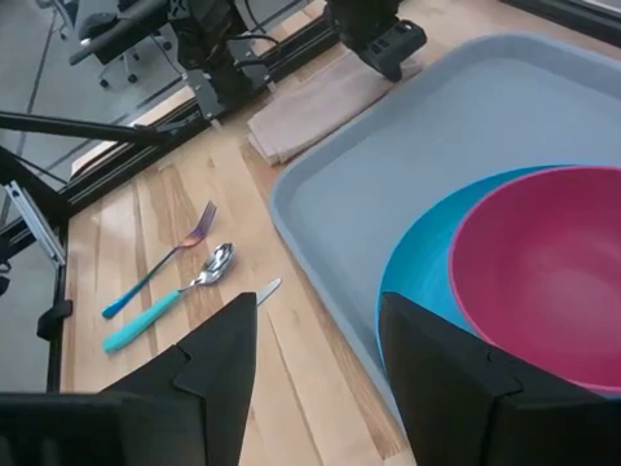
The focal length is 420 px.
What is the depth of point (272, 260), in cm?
47.4
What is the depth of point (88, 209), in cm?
72.9
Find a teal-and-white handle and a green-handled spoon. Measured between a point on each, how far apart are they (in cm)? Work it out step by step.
Teal-and-white handle: pixel (137, 325), depth ≈ 49.2 cm
Green-handled spoon: pixel (217, 263), depth ≈ 49.4 cm
Difference in the image plane ≈ 11.9 cm
Depth difference = 49.4 - 49.2 = 0.2 cm
Straight-line distance = sqrt(difference in the image plane^2 + depth difference^2) = sqrt(11.9^2 + 0.2^2) = 11.9 cm
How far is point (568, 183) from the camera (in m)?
0.292
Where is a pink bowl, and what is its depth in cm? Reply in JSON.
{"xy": [571, 250], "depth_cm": 31.0}
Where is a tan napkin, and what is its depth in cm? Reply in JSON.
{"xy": [307, 111], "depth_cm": 61.3}
